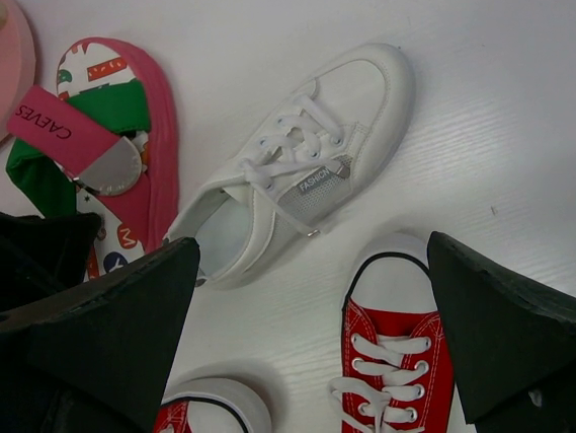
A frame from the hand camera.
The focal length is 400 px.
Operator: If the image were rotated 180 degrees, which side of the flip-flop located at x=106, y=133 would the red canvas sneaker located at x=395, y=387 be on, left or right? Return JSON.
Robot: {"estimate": "left"}
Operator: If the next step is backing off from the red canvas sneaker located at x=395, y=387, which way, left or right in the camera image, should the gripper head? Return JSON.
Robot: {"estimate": "left"}
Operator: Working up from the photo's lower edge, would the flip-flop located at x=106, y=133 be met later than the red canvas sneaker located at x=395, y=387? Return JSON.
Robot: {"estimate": "yes"}
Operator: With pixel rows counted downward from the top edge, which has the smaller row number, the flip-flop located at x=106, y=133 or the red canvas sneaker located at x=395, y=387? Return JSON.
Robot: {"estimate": "the flip-flop"}
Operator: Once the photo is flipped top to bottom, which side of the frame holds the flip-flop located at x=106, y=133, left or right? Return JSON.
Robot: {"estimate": "left"}
